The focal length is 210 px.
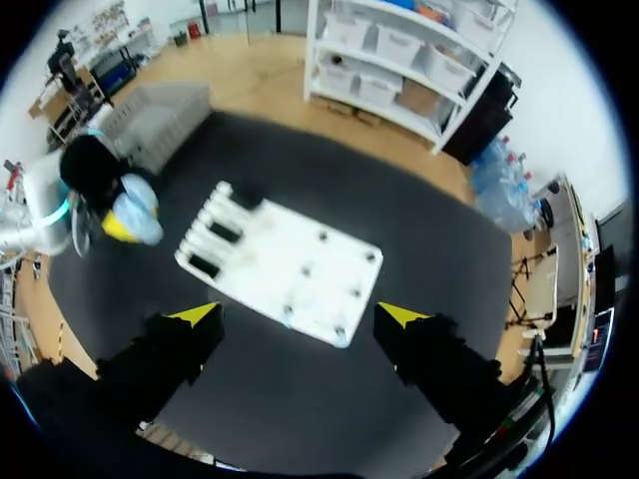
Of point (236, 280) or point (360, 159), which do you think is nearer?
point (236, 280)

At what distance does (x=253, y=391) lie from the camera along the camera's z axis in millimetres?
243

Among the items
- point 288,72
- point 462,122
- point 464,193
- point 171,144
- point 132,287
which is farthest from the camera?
point 288,72

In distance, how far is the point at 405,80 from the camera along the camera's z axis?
3.602 feet

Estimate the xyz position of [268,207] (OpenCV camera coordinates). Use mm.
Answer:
(-62, -42, 334)

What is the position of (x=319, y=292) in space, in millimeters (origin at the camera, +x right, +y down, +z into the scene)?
(19, 86, 294)

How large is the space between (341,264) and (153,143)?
1.337ft

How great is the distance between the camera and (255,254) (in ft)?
1.007

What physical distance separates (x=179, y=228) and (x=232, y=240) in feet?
0.385

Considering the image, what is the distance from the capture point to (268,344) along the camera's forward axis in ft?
0.887

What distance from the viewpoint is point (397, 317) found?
3.49 inches

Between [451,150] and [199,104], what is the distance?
1.815 meters

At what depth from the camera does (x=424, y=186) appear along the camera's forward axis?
0.378 metres

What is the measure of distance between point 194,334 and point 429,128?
180.2 centimetres

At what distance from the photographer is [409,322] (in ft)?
0.267

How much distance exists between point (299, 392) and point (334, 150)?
1.411 feet

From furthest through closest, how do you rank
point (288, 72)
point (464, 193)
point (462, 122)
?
point (288, 72) → point (464, 193) → point (462, 122)

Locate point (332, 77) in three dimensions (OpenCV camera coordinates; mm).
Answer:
(189, -1130, 1218)

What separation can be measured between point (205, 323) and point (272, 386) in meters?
0.245

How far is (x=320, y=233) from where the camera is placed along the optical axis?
1.063 feet

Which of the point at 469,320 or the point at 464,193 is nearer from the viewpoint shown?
the point at 469,320

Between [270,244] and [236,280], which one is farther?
[270,244]

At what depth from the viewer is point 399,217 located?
1.148 feet
